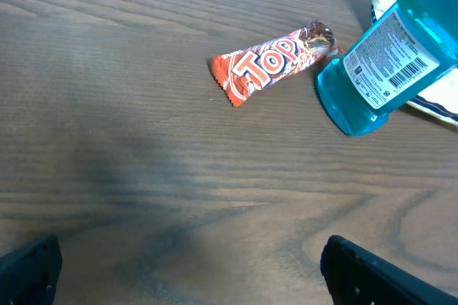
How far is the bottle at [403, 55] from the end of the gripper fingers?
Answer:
about 22.5 cm
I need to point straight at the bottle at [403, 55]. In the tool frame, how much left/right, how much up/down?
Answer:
16.3 cm right and 4.8 cm up
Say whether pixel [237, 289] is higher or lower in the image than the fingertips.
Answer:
lower
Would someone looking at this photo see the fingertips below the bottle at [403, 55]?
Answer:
yes
